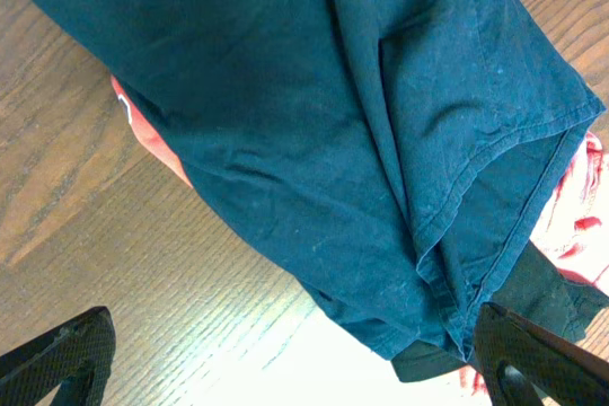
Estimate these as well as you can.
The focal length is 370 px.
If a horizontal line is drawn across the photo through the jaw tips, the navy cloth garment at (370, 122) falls above it.
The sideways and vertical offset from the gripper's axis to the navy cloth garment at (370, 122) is 4.6 cm to the right and 2.4 cm up.
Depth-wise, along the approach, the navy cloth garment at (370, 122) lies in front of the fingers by 14.4 cm.
